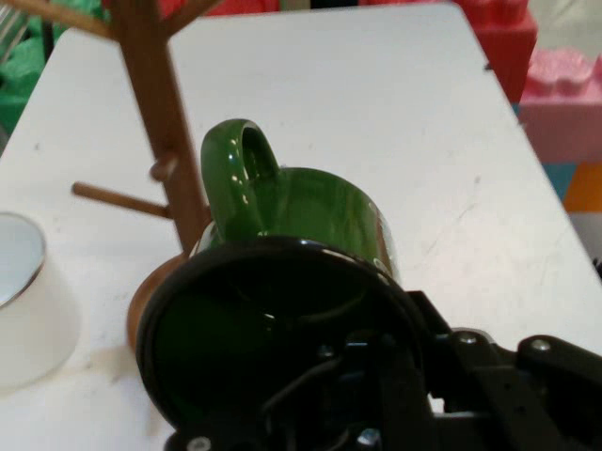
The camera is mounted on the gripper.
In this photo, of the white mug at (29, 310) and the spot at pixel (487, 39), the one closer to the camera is the white mug at (29, 310).
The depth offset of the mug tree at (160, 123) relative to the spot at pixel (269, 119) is -39 centimetres.
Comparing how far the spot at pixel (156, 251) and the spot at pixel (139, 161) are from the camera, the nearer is the spot at pixel (156, 251).
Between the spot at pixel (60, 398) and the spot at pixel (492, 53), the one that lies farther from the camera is the spot at pixel (492, 53).
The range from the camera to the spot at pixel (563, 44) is 194 centimetres.
